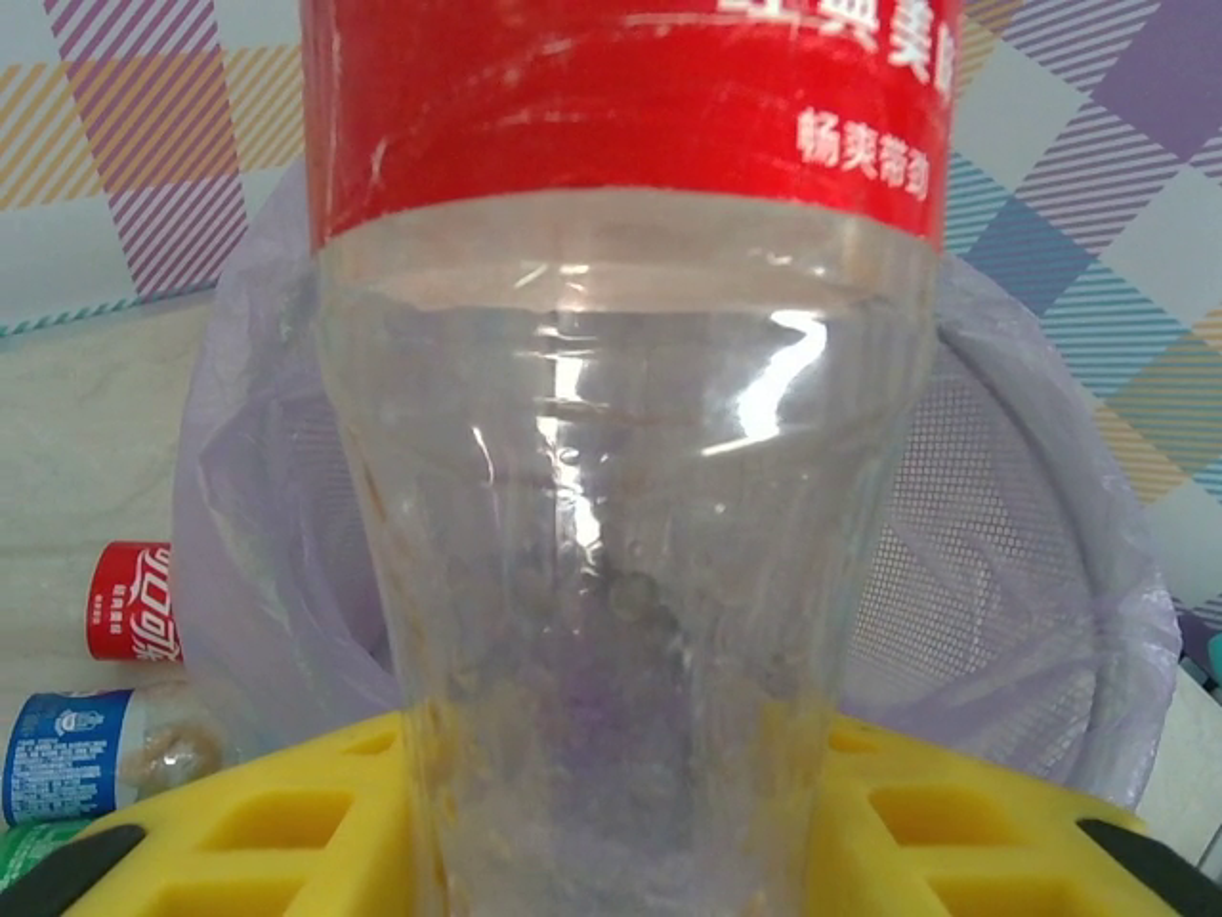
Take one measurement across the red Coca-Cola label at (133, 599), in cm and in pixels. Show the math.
Actual span ≈ 5.9 cm
Edges: (133, 541), (133, 660)
Apparent span = 660 - 541 = 119 px
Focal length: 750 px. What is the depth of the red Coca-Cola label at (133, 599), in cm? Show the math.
Distance = focal length × actual span / apparent span = 750 × 5.9 / 119 = 37.2 cm
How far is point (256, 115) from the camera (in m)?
0.52
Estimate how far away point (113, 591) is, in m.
0.36
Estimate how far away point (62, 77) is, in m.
0.43
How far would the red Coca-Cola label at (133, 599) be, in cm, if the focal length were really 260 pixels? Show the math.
Distance = focal length × actual span / apparent span = 260 × 5.9 / 119 = 12.9 cm
